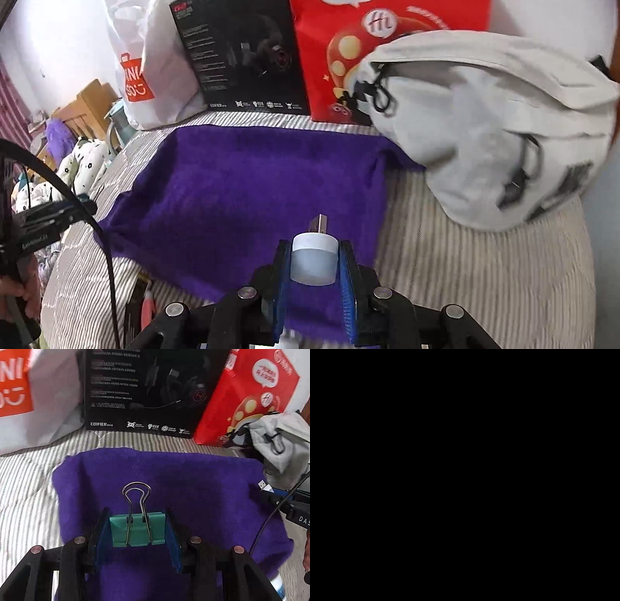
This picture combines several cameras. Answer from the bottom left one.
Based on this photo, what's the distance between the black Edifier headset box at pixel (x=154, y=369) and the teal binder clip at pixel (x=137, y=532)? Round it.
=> 8 inches
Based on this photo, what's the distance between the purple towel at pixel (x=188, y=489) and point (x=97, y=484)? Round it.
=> 5 inches
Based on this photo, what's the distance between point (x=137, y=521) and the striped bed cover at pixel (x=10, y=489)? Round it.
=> 8 inches
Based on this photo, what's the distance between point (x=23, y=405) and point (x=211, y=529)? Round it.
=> 11 inches
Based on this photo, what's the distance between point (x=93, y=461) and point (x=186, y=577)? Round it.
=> 7 inches
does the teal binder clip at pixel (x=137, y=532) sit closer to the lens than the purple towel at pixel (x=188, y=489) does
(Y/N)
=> Y
